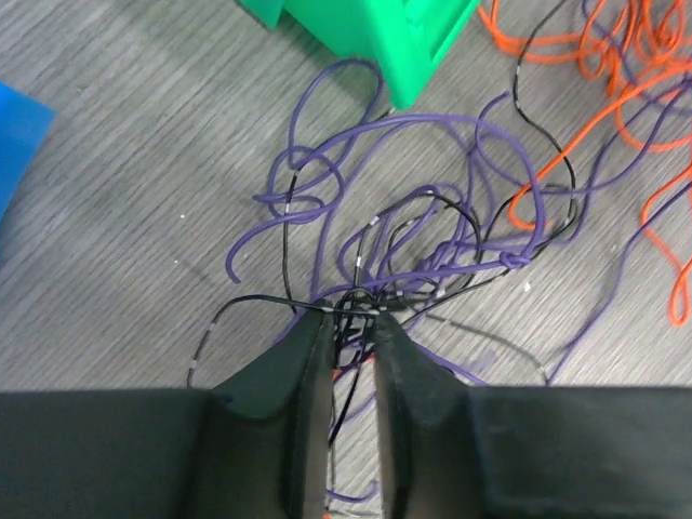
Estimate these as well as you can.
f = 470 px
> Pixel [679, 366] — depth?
Approximately 235 millimetres.
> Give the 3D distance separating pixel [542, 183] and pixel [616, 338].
Just about 88 millimetres.
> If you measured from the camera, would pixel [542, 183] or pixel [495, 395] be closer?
Pretty sure it's pixel [495, 395].
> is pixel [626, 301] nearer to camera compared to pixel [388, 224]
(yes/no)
No
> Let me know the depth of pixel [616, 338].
Somewhere near 222 millimetres.
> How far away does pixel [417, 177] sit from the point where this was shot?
The depth is 187 millimetres.
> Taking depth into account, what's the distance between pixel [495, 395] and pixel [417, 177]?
Somewhere around 160 millimetres.
